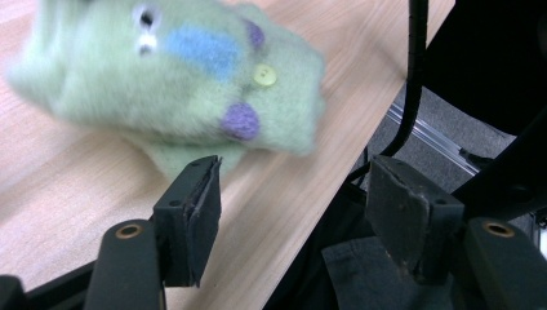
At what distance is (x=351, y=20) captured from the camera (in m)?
0.232

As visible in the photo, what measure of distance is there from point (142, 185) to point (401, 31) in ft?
0.792

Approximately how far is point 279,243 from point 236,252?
0.066 ft

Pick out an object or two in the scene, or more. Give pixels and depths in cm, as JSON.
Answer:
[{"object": "toy", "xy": [174, 71], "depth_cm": 9.7}]

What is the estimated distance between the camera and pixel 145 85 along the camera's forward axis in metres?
0.094

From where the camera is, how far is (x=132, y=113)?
0.096m

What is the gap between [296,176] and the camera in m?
0.148

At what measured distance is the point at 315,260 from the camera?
0.219 meters

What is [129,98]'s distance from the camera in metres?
0.094

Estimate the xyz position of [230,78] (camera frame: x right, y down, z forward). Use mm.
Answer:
(-17, -29, 107)

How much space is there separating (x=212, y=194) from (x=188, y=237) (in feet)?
0.071

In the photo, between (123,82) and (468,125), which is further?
(468,125)

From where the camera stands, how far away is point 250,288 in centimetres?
11.7

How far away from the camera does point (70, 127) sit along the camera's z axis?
12.9 cm

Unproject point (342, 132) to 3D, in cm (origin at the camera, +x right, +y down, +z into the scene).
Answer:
(4.2, -1.4, 17.2)

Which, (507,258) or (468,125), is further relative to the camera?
(468,125)

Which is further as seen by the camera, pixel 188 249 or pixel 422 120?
pixel 422 120

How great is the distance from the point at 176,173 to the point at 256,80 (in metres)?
0.050
